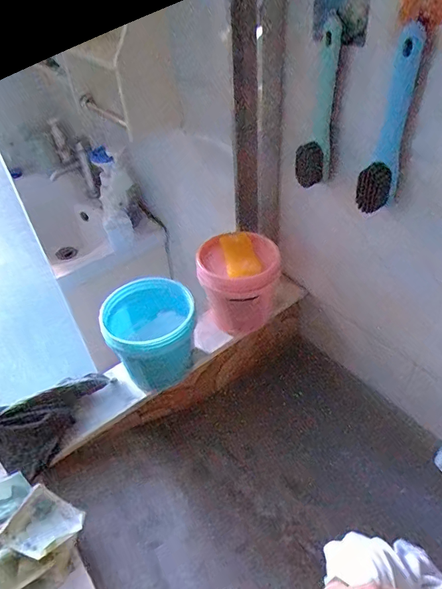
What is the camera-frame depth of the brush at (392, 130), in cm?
46.4
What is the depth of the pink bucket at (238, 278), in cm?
64.9
